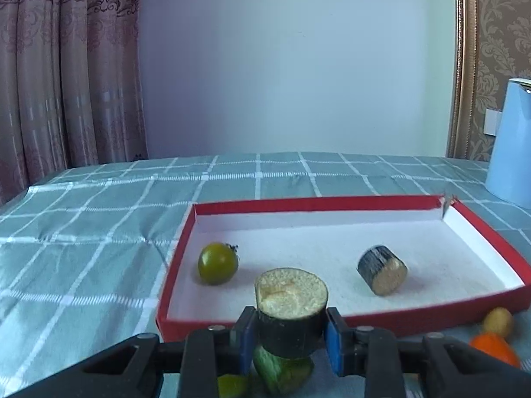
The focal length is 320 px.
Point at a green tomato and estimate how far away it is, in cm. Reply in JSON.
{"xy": [218, 263], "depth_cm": 26.5}
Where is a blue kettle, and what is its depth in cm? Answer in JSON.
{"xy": [526, 155], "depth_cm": 45.3}
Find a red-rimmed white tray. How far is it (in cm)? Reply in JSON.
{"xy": [466, 272], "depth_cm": 29.8}
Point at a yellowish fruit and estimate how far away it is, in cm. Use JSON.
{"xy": [497, 321], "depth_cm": 20.4}
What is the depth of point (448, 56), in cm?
92.9
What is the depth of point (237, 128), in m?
1.205
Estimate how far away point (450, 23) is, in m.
0.868
